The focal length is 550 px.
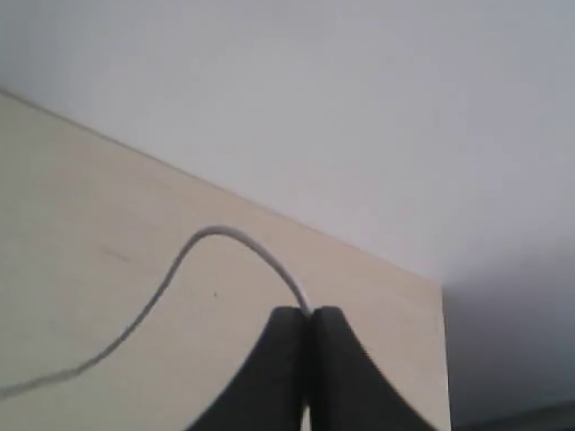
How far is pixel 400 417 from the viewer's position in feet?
0.25

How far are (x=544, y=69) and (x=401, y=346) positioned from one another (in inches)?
16.13

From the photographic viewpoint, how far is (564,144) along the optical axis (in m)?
0.55

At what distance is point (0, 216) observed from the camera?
0.55 m

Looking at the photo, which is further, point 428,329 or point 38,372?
point 428,329

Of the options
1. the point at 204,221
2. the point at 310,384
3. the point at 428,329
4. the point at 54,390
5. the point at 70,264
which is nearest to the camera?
the point at 310,384

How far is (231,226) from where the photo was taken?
68.6 cm

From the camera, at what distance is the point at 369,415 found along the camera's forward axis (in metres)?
0.08

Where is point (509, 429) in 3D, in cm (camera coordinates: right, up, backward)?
(53.6, -51.5, -134.0)

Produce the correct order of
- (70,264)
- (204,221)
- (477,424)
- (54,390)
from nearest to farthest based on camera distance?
(54,390) < (70,264) < (204,221) < (477,424)

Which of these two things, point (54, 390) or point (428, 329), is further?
point (428, 329)

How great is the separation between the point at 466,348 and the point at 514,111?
620mm

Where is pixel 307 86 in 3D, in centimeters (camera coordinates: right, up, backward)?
(1.9, 12.7, -53.5)

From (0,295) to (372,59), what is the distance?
15.90 inches

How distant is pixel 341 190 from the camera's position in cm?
67.0

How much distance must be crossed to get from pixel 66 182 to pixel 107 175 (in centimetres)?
4.6

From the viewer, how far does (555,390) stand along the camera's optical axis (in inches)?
44.87

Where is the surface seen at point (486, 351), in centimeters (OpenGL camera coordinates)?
(36.8, -25.1, -101.9)

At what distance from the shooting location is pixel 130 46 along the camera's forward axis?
0.53m

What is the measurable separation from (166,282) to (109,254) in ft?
0.22

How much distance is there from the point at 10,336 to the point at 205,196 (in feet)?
0.88

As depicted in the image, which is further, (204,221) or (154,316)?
(204,221)

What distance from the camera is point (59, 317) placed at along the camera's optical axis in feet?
1.76
